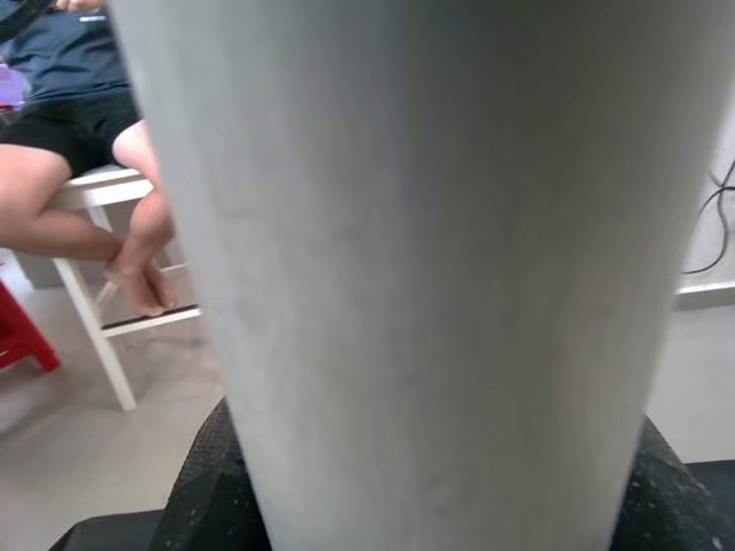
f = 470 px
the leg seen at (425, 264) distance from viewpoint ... 0.048 m.
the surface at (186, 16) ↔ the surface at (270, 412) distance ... 0.046 m.
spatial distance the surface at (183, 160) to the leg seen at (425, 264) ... 0.029 m.
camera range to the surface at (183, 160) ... 0.052 m.
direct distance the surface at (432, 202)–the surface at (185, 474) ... 0.053 m.
